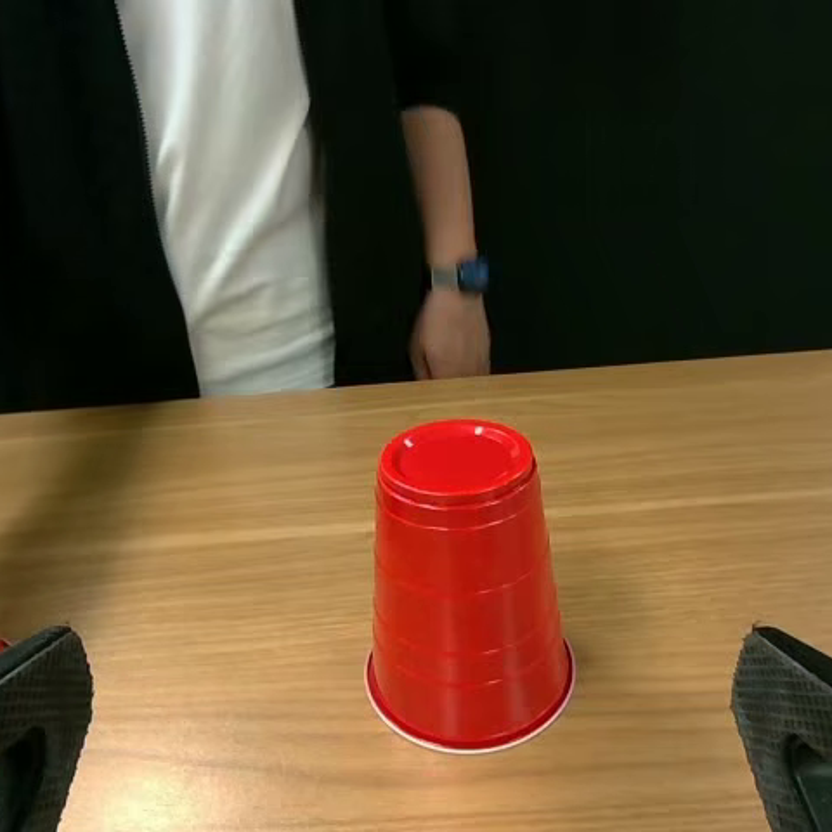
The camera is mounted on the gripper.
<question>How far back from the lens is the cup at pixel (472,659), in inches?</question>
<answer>About 10.4 inches from the camera.</answer>
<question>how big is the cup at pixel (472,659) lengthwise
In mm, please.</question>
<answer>Approximately 135 millimetres.</answer>
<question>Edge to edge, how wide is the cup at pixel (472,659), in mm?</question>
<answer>I'd estimate 72 millimetres.</answer>
